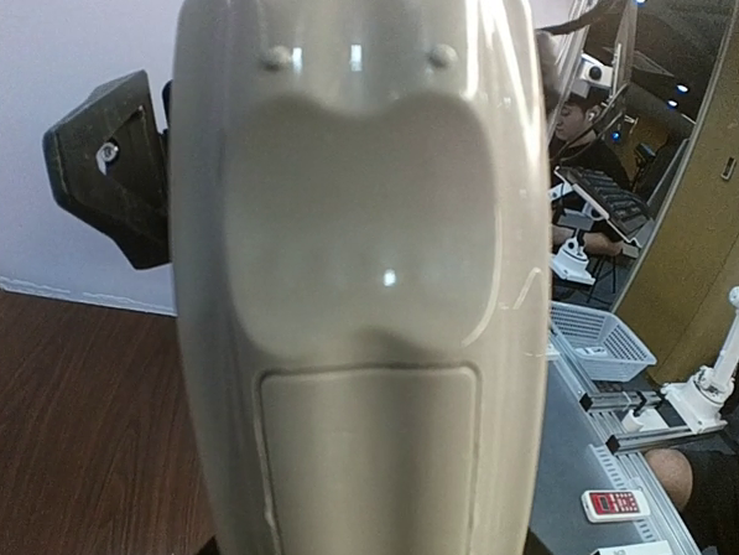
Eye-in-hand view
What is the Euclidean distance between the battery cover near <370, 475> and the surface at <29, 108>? 80.6cm
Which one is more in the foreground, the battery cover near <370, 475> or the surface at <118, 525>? the battery cover near <370, 475>
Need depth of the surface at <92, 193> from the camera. 7.2cm
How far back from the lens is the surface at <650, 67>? 277.5cm
